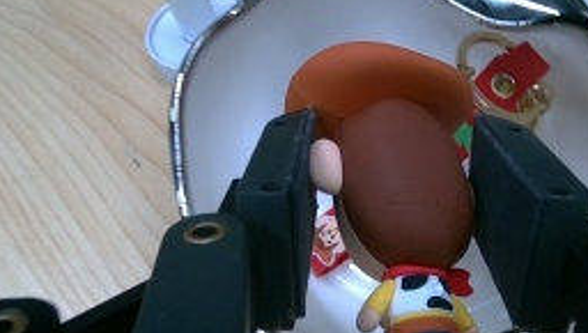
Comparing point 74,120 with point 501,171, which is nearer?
point 501,171

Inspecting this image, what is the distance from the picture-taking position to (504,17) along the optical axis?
0.356 feet

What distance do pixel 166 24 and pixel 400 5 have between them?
145 millimetres

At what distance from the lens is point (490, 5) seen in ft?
0.359

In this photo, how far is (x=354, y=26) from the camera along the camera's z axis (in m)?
0.178

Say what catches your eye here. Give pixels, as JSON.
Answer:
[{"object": "red tag", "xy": [511, 79]}]

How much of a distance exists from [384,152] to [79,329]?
57mm

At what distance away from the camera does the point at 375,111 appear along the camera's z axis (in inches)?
4.08

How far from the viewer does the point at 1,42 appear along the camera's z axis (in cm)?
30.7

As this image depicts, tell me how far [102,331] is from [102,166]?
19.4cm

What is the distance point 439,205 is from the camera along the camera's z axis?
88 mm

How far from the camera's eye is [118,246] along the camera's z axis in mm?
230

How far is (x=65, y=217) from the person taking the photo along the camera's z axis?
242 mm

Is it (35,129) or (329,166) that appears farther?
(35,129)

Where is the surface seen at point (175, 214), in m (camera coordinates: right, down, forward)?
(-0.052, 0.021, 0.232)

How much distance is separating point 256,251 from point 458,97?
0.189 ft

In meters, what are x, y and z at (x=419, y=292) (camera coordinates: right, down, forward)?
(0.020, 0.020, 0.079)

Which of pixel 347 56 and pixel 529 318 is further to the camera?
pixel 347 56
